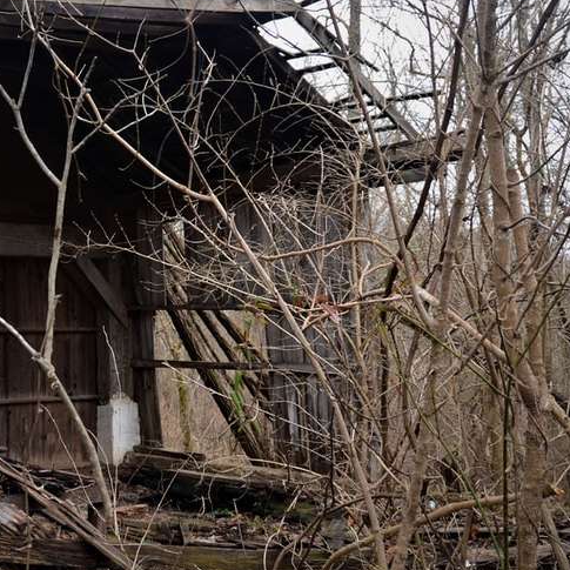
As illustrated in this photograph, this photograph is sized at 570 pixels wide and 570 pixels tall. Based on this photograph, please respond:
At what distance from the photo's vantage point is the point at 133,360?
33.4ft

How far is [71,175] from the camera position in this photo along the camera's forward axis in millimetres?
9700

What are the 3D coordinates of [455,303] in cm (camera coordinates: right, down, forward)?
(124, 13, 701)

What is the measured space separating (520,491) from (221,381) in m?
6.85

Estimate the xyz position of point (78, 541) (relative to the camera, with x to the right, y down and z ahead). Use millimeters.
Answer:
(-1230, 1521, 5712)

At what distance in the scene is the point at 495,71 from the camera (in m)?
3.09

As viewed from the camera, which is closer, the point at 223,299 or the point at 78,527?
the point at 78,527

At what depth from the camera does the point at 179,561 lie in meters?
5.94

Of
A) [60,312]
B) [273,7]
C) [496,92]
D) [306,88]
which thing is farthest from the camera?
[60,312]

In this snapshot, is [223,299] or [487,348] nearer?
[487,348]

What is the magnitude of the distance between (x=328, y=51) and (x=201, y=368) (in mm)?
4296

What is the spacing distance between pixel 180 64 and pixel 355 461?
6.85m

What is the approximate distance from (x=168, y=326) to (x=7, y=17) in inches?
438

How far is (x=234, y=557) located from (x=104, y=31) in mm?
4051

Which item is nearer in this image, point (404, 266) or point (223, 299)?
point (404, 266)

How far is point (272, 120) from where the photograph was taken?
31.1 ft

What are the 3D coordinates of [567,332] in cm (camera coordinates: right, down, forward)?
(195, 32, 671)

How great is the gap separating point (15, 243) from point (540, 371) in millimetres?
6700

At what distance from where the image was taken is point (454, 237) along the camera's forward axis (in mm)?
3062

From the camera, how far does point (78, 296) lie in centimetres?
1002

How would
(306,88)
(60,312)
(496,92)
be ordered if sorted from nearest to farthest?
1. (496,92)
2. (306,88)
3. (60,312)

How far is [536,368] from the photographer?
11.4 feet

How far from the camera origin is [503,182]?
337 centimetres
